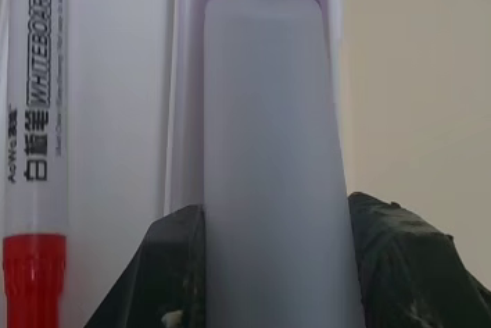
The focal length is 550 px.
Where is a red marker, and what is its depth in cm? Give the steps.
Position in the image: (33, 246)
Edges: (7, 132), (65, 134)
Size in pixels = √((65 - 7)² + (134 - 132)²) = 58 px
Actual size ≈ 1.3 cm
Depth = focal length × actual size / size in pixels = 550 × 1.3 / 58 = 12.3 cm
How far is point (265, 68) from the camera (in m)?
0.102
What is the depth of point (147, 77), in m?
0.138
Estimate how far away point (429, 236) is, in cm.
7.5
